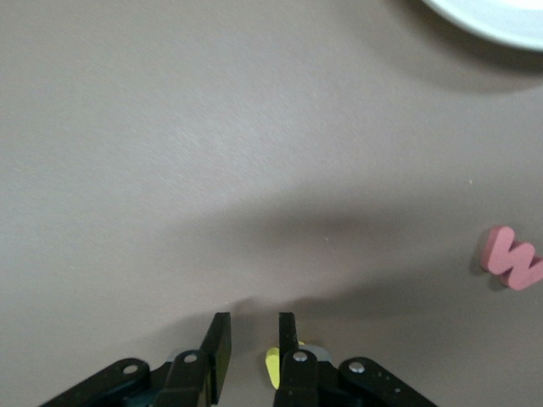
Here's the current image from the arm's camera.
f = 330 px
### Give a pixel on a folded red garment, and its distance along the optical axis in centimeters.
The camera can't see the folded red garment from here.

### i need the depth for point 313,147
Approximately 17.5cm.

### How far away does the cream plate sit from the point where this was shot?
Roughly 15.1cm.

